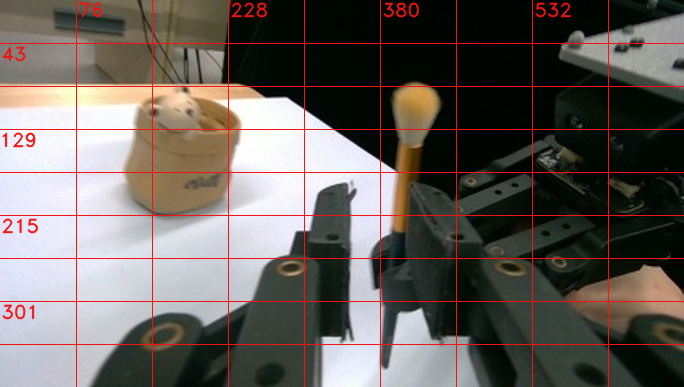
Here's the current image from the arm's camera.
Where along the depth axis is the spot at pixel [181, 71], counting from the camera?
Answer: 170.0 cm
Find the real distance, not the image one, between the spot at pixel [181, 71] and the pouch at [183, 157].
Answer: 168.6 cm
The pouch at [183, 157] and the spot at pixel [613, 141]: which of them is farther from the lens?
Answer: the pouch at [183, 157]
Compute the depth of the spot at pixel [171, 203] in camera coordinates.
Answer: 27.6 cm
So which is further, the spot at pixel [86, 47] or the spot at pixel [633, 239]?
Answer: the spot at pixel [86, 47]
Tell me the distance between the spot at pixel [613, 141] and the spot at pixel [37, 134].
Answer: 41.8 cm
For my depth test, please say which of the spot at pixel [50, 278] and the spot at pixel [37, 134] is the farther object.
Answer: the spot at pixel [37, 134]
